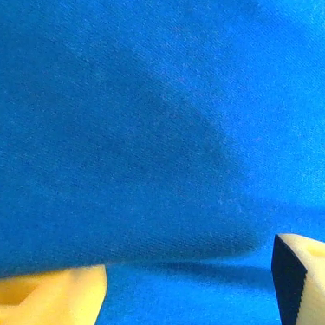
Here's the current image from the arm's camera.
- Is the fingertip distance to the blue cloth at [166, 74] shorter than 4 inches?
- yes
